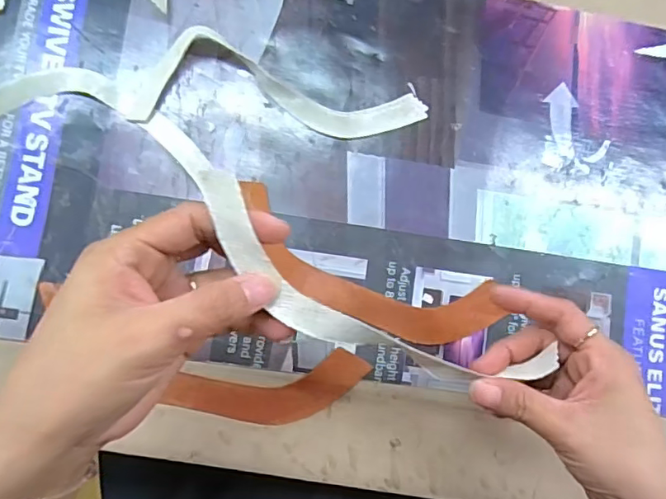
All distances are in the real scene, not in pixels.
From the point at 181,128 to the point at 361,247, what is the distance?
5.73 inches

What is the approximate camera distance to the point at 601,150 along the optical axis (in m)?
0.38

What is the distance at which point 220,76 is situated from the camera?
380 millimetres

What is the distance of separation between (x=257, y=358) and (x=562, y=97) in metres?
0.29

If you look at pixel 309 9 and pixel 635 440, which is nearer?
pixel 635 440

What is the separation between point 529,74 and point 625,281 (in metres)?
0.17

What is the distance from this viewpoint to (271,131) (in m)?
0.38

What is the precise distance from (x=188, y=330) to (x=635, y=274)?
0.32 meters

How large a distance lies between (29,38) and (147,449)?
0.925 ft

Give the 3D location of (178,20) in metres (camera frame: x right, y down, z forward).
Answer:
(-0.104, -0.157, 0.383)

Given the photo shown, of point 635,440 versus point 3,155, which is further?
point 3,155

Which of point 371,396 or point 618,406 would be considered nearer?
point 618,406

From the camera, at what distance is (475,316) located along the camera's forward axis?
0.37 meters

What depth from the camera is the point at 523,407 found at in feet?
0.91

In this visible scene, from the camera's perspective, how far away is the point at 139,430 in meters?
0.35

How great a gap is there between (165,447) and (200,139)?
0.20 metres

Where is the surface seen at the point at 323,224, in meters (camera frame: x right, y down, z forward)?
(-0.005, -0.017, 0.372)

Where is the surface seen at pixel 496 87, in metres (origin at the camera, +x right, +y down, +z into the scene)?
(0.119, -0.118, 0.382)

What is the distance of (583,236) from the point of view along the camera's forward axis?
37.4 cm

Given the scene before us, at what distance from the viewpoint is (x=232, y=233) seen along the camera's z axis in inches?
9.50

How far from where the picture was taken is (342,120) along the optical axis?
0.37 meters
